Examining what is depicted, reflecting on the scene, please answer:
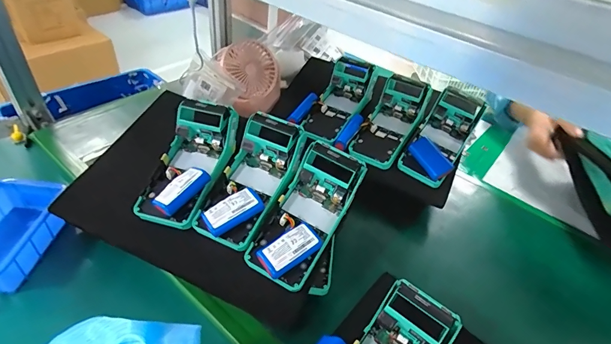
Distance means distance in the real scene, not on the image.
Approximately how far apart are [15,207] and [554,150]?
85.2 centimetres

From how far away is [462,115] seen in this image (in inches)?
23.32

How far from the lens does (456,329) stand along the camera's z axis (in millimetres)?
361

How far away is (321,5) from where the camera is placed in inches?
7.90

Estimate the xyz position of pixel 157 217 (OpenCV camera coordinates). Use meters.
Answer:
(-0.175, 0.053, 0.424)

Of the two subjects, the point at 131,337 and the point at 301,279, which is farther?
the point at 301,279

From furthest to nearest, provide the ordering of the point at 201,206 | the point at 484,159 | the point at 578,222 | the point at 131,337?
the point at 484,159, the point at 578,222, the point at 201,206, the point at 131,337

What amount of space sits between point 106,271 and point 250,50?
0.454m

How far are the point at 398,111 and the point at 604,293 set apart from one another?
1.354 ft

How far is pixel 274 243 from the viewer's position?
1.286ft

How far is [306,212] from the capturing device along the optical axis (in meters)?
0.453

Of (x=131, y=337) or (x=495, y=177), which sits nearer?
(x=131, y=337)

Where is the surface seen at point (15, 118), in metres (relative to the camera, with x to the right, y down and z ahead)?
(-0.532, -0.097, 0.658)

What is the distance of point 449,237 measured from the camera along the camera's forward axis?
0.553 metres

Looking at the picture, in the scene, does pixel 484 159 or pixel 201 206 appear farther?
pixel 484 159

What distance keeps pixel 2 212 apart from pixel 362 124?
1.775 ft

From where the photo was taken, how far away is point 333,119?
25.69 inches

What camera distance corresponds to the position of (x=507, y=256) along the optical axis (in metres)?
0.552

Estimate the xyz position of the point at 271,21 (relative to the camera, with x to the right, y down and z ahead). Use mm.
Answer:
(-83, -368, 878)

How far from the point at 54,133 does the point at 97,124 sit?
71mm

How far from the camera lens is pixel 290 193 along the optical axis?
46.1cm

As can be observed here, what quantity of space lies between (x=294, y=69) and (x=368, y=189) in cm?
33.7

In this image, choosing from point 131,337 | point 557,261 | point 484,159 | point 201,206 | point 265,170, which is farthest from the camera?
point 484,159
